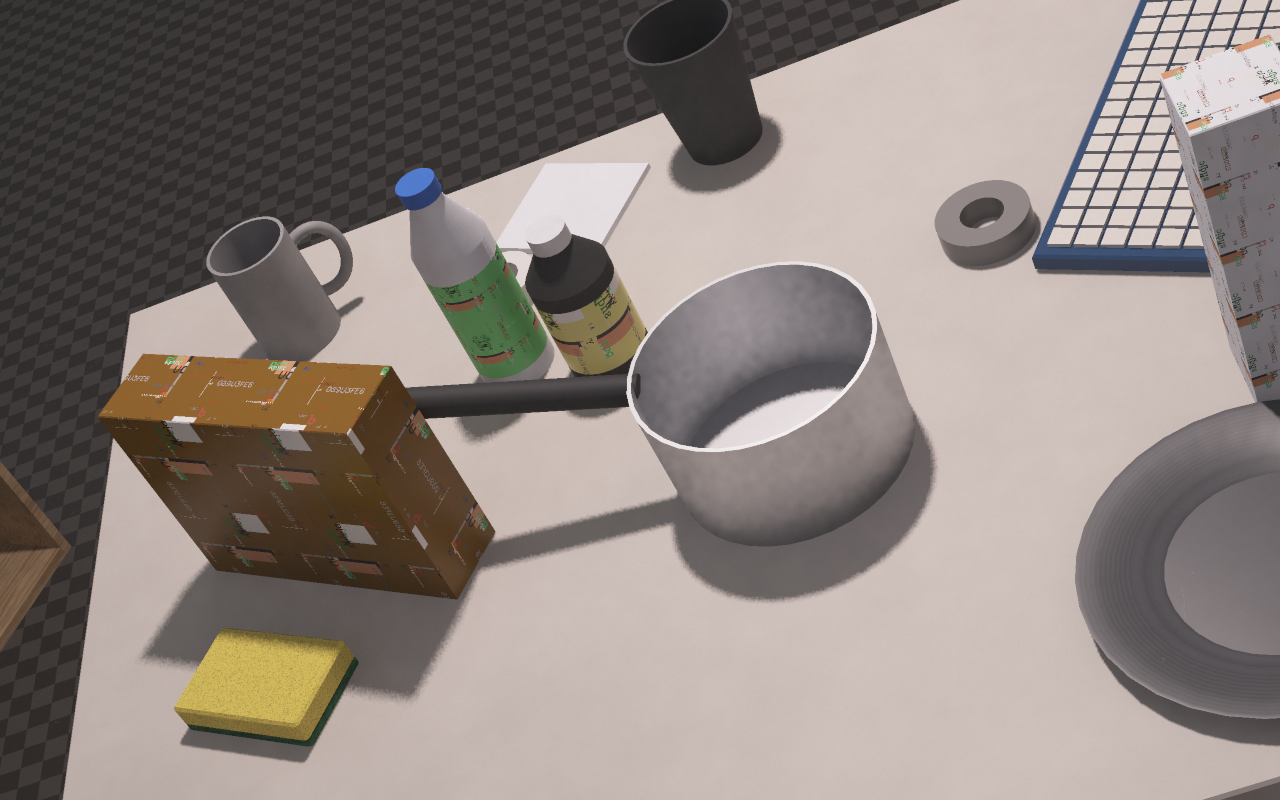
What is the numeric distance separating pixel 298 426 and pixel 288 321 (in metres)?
0.33

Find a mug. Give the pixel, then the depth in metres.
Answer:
[279,285], 1.657 metres

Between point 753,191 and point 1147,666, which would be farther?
point 753,191

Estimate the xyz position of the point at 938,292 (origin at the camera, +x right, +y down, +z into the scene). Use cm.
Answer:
(20.9, -7.5, 147.9)

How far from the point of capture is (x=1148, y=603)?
1215mm

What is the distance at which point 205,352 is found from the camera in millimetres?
1762

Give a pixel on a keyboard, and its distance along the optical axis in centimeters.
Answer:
[1136,148], 148.7 centimeters

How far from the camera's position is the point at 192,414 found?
1410 mm

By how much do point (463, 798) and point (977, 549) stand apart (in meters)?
0.35

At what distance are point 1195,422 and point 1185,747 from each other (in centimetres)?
22.8

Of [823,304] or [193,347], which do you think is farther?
[193,347]

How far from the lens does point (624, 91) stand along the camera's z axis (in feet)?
9.88

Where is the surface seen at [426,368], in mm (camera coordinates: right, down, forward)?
(-165, -24, 1635)

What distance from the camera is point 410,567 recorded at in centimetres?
143.3

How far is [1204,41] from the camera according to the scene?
5.058 feet

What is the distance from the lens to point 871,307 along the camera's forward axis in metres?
1.35

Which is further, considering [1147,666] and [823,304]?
[823,304]

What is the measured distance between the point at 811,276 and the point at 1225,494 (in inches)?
12.21

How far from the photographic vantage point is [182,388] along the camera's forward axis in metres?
1.44
